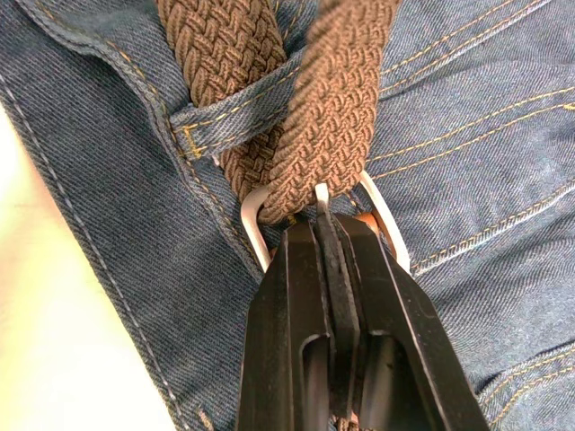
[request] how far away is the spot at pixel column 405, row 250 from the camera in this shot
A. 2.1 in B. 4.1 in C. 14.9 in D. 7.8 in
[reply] B
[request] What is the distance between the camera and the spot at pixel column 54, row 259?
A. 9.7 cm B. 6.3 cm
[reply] A
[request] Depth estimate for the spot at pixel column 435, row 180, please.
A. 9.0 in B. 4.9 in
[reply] B
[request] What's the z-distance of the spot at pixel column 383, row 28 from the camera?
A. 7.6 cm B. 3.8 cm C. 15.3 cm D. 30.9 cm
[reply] A
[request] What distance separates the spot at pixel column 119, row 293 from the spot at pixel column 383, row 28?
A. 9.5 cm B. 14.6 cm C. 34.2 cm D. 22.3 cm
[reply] A
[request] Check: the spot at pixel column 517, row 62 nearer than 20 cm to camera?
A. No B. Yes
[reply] B
